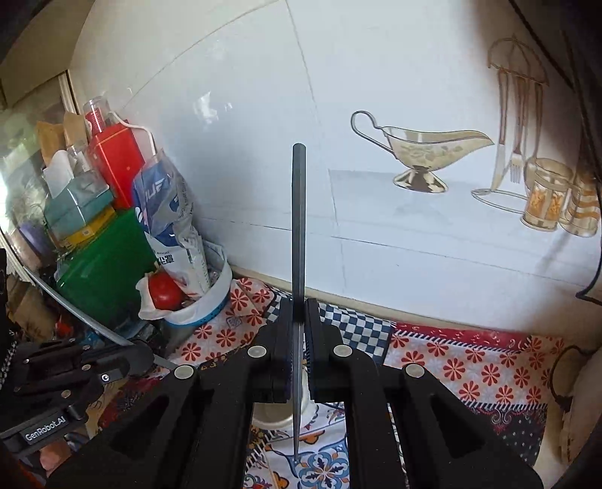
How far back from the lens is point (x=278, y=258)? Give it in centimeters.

I'd estimate 40.2 centimeters.

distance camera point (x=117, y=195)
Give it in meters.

Close to 0.398 meters.

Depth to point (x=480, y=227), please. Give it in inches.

7.1 inches from the camera.

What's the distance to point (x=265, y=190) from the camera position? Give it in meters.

Approximately 0.309 meters.

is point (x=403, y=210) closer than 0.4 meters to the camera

yes

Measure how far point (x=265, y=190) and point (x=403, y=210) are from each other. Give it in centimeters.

roughly 17.9 centimeters

